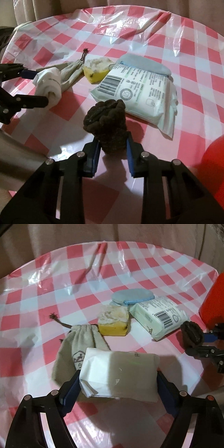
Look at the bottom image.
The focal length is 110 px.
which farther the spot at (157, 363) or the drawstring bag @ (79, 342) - The drawstring bag @ (79, 342)
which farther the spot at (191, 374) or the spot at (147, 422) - The spot at (191, 374)
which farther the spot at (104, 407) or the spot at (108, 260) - The spot at (108, 260)
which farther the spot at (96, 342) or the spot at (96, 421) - The spot at (96, 342)
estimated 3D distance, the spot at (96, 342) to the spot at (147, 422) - 14.3 cm
